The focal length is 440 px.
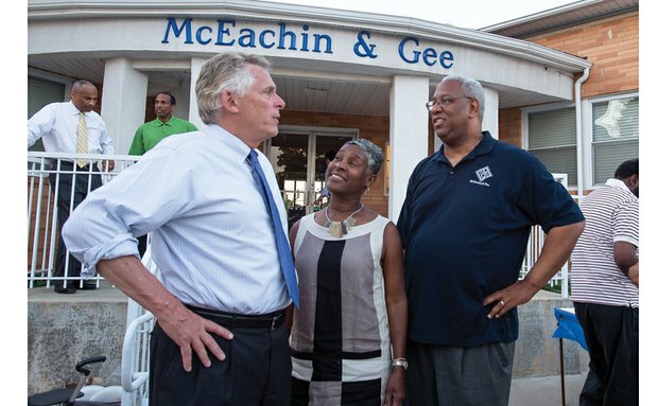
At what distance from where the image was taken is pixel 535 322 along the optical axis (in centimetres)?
482

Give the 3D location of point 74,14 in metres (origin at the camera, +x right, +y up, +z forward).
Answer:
(-3.63, 2.70, 6.30)

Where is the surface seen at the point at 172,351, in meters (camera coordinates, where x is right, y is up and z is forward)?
(-0.52, -0.49, 1.47)

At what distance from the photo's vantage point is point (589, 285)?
329 cm

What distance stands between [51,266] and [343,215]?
3.57 meters

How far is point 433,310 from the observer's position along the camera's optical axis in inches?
78.1

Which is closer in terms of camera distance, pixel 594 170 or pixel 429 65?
pixel 429 65

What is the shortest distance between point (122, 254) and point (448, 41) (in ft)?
22.0

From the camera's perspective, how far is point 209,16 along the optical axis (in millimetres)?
6277

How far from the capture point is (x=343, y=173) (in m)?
2.21

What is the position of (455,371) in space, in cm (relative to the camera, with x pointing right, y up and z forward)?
(55, -73, 192)

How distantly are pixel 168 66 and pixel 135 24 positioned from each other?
0.68m

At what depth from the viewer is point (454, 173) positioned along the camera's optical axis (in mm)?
2088

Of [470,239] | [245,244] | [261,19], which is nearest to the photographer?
[245,244]

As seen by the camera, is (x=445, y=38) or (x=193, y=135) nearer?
(x=193, y=135)

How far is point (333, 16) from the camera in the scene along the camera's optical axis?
639 centimetres

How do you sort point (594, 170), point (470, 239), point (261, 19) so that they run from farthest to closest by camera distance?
point (594, 170)
point (261, 19)
point (470, 239)

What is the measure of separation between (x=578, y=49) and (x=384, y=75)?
420 cm

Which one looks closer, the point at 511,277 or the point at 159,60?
the point at 511,277

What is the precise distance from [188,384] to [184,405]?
0.07 meters

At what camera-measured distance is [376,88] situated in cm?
744

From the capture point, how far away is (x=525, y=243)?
201 centimetres

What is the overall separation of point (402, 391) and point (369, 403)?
0.16 metres
